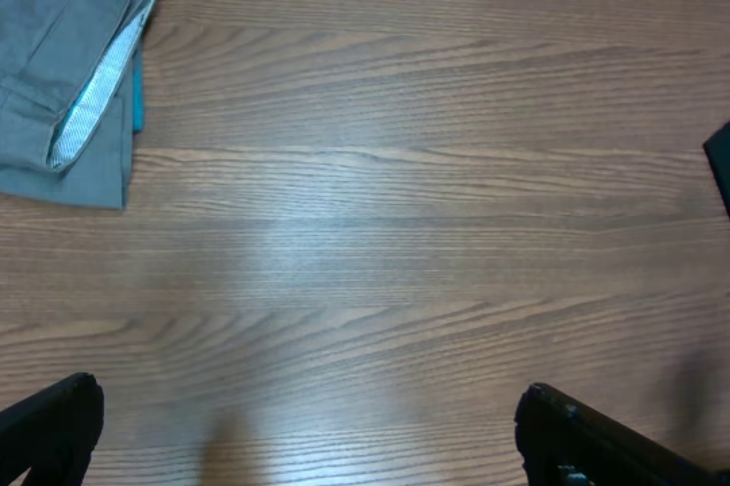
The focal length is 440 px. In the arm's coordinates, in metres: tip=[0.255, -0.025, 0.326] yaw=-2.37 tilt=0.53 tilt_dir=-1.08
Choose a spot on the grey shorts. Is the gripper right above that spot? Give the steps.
Grey shorts: pixel (6, 107)
Going straight down, the gripper lands at: (255, 294)
Offset right in the image ≈ -0.189 m
Offset up in the image ≈ 0.143 m
Image right, in the arm's axes = (cos(yaw), sin(yaw)) = (cos(-2.37), sin(-2.37)) = (-0.717, -0.697)
Image up, in the arm's axes = (-sin(yaw), cos(yaw)) = (0.697, -0.717)
Move = offset right * image right + offset up * image up = -0.189 * (-0.717, -0.697) + 0.143 * (0.697, -0.717) = (0.235, 0.029) m
New position = tip + move = (0.255, -0.025) + (0.235, 0.029) = (0.490, 0.004) m
Distance to move = sqrt(0.235^2 + 0.029^2) = 0.237 m
Lined up (within 0.02 m)? 0.237 >= 0.02, so no
